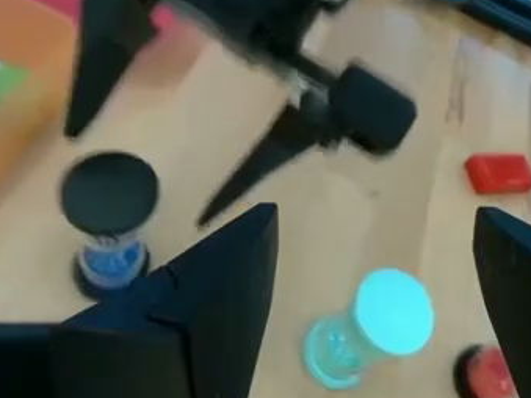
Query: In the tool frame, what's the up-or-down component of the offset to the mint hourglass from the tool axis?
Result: 4.6 in down
